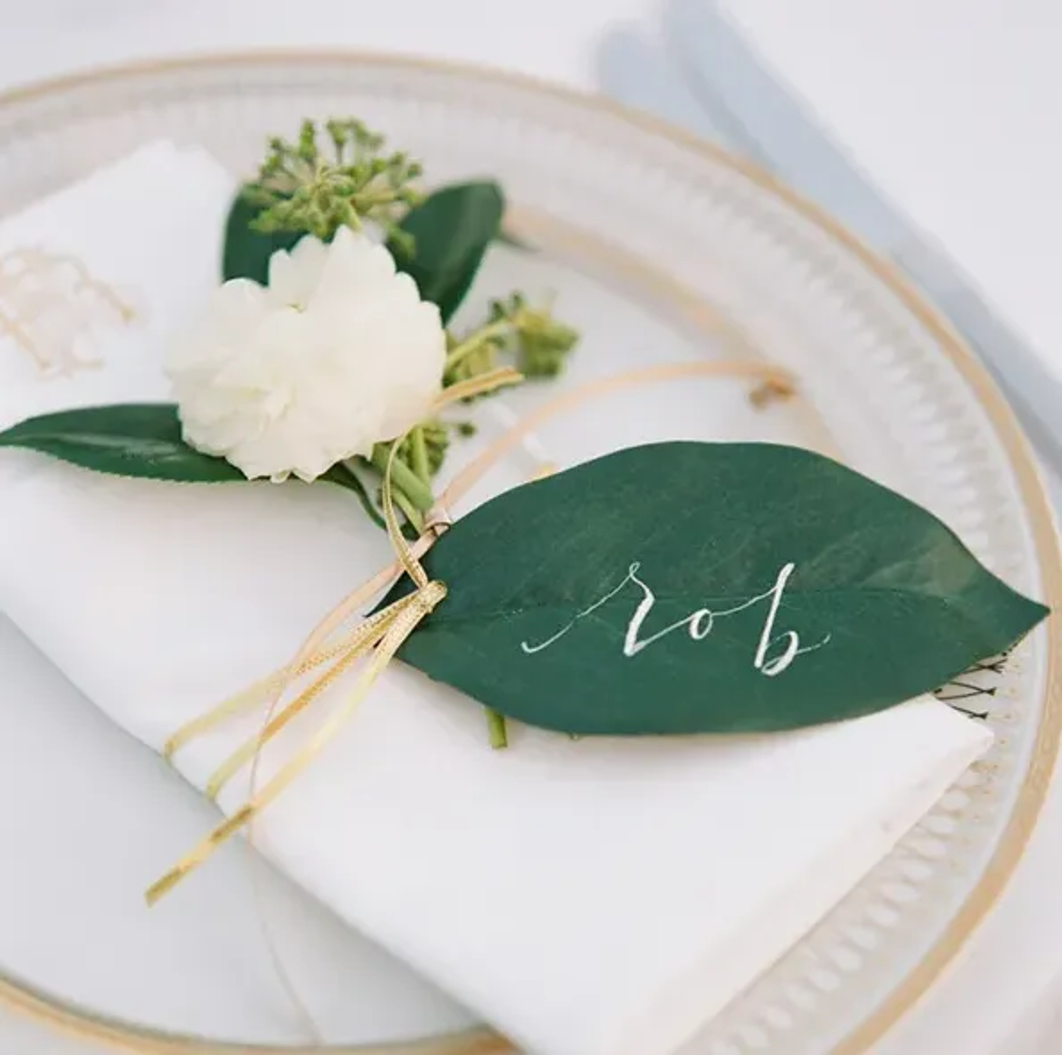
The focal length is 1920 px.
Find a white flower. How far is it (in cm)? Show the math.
Location: (310, 360)
Edge pixels: (185, 424), (435, 306)
Apparent size = √((435 - 185)² + (424 - 306)²) = 276 px
Physical size ≈ 5.0 cm
Depth = focal length · physical size / apparent size = 1920 · 5.0 / 276 = 34.8 cm
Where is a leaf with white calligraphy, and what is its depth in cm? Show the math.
Location: (705, 594)
Edge pixels: (394, 594), (1037, 605)
Apparent size = √((1037 - 394)² + (605 - 594)²) = 643 px
Physical size ≈ 11.5 cm
Depth = focal length · physical size / apparent size = 1920 · 11.5 / 643 = 34.3 cm
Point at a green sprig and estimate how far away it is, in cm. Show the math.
Location: (335, 183)
Edge pixels: (245, 186), (419, 176)
Apparent size = √((419 - 245)² + (186 - 176)²) = 174 px
Physical size ≈ 3.4 cm
Depth = focal length · physical size / apparent size = 1920 · 3.4 / 174 = 37.5 cm
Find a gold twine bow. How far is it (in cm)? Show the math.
Location: (394, 616)
Edge pixels: (147, 894), (764, 363)
Apparent size = √((764 - 147)² + (894 - 363)²) = 814 px
Physical size ≈ 14.4 cm
Depth = focal length · physical size / apparent size = 1920 · 14.4 / 814 = 34.0 cm
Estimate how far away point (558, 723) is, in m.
0.330
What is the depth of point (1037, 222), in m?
0.472
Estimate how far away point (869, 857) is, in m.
0.334
